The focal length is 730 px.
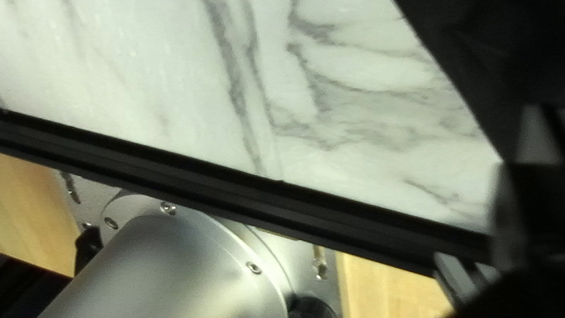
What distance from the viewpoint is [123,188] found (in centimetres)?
40.0

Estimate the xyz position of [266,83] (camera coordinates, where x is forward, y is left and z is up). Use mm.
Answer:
(317, 7, 33)

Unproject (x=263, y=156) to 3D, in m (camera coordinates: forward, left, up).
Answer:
(0.348, 0.008, 0.001)

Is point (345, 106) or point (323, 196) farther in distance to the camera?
point (323, 196)

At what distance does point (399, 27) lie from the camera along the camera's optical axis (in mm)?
266

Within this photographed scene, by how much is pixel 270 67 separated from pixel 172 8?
1.94 inches

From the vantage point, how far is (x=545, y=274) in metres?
0.102

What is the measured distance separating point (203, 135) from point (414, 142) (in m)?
0.112

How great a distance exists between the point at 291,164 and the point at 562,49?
14.6cm

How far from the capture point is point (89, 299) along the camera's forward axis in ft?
1.186

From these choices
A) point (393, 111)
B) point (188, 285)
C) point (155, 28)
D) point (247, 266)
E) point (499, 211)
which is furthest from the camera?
point (247, 266)

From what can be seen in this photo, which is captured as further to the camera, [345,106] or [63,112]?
[63,112]

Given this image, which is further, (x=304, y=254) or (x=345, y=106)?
(x=304, y=254)

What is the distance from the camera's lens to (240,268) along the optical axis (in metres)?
0.398

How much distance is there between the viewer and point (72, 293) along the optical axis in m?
0.368

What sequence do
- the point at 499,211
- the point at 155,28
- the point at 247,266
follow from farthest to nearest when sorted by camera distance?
the point at 247,266 > the point at 155,28 > the point at 499,211

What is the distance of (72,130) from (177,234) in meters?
0.084

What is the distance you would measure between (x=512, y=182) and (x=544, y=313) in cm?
4.0

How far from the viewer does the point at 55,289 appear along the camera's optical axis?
2.849 ft

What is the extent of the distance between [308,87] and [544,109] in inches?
6.83

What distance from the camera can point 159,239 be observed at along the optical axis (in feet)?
1.272

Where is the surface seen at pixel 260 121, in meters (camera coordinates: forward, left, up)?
(0.335, 0.010, 0.017)

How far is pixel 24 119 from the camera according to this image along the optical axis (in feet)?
1.407
